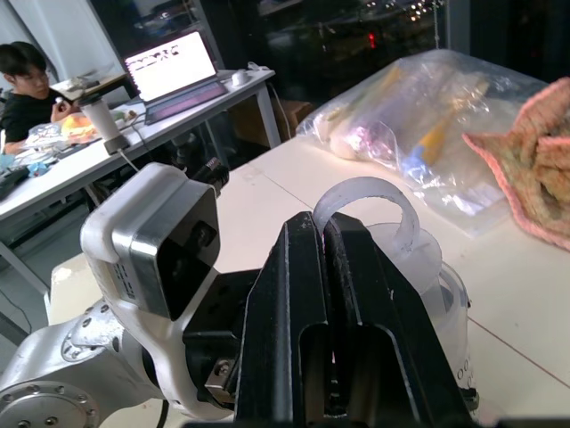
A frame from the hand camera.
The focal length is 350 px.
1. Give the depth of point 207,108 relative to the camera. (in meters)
Somewhere near 1.37m.
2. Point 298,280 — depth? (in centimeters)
About 7cm.
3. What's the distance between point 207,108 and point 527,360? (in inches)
About 51in apart.
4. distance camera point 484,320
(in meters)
Somewhere near 0.31m.
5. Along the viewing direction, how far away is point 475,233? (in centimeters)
Its depth is about 39cm.
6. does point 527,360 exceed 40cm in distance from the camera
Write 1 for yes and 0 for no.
0
